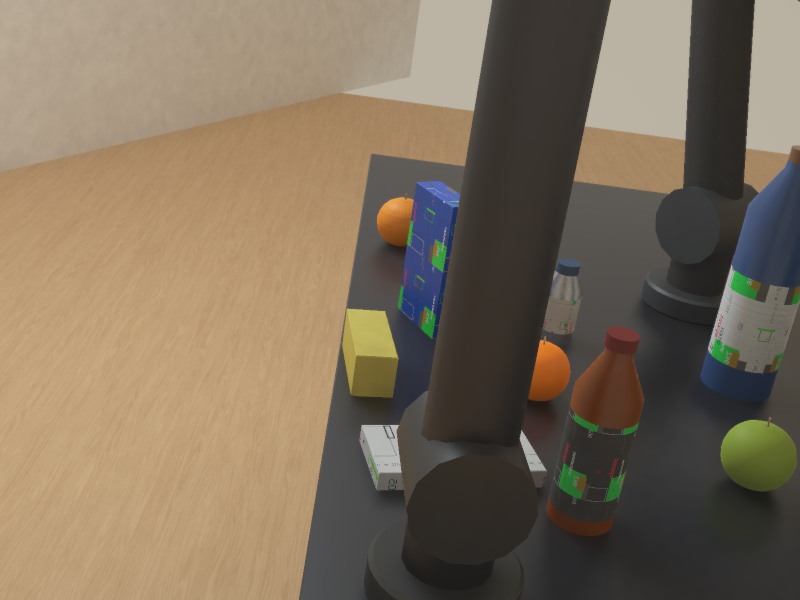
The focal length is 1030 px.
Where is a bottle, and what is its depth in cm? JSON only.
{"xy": [598, 439], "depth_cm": 93.2}
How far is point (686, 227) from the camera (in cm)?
146.0
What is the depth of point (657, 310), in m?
1.51
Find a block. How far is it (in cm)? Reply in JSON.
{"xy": [369, 354], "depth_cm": 114.4}
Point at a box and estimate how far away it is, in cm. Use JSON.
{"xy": [428, 254], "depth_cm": 131.3}
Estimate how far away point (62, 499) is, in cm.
203.9
